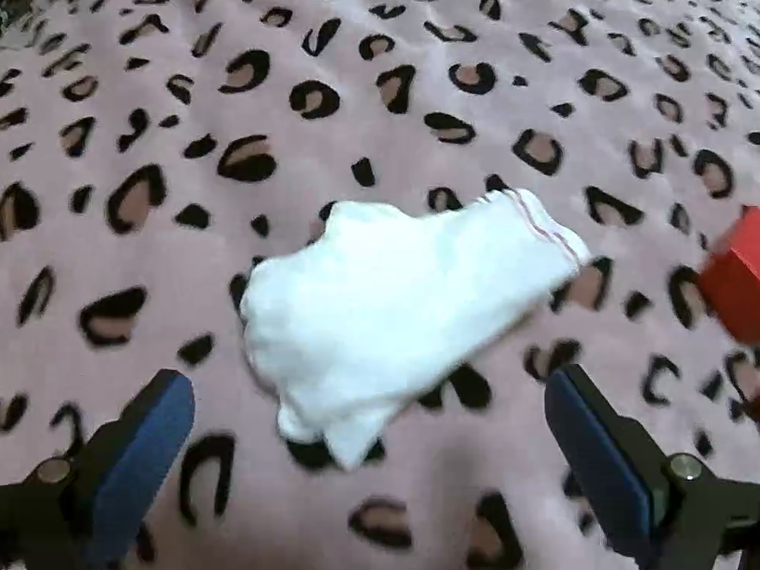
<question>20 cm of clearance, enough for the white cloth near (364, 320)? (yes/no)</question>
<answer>Yes.</answer>
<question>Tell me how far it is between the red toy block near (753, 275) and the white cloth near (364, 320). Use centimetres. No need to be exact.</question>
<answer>Measured point to point, the red toy block near (753, 275) and the white cloth near (364, 320) are 19 cm apart.</answer>
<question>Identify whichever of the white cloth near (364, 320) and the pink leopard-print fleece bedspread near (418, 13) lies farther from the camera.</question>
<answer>Looking at the white cloth near (364, 320) and the pink leopard-print fleece bedspread near (418, 13), the one further back is the pink leopard-print fleece bedspread.</answer>
